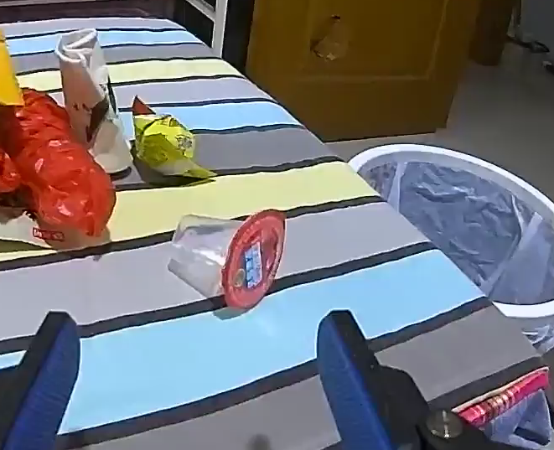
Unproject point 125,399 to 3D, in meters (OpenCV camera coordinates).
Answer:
(-0.056, 0.067, 0.183)

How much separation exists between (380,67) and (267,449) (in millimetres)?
1420

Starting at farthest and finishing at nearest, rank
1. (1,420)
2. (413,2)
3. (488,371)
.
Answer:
(413,2)
(488,371)
(1,420)

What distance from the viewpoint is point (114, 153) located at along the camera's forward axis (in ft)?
0.936

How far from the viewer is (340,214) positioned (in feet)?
1.026

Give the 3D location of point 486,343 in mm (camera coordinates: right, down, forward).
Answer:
(108, 60, 243)

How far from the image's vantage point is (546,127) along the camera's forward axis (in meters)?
2.084

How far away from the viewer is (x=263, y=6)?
3.833 feet

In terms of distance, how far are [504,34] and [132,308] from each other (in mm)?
3081

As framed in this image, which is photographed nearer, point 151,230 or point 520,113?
point 151,230

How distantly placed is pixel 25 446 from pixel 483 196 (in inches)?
20.35

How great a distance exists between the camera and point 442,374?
0.220 metres

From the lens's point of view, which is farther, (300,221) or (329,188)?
(329,188)

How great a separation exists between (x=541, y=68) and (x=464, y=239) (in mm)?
3036

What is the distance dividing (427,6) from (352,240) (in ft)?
4.438

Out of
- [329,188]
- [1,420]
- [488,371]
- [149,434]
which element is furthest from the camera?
[329,188]

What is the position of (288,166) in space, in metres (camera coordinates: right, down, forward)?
(0.008, -0.040, 0.351)

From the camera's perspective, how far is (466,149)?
1.690 meters

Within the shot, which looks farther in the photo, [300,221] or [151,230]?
[300,221]

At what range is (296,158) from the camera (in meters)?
0.362

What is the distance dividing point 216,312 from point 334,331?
123 mm

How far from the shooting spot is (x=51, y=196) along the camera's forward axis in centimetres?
21.9

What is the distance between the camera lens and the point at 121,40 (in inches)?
19.94
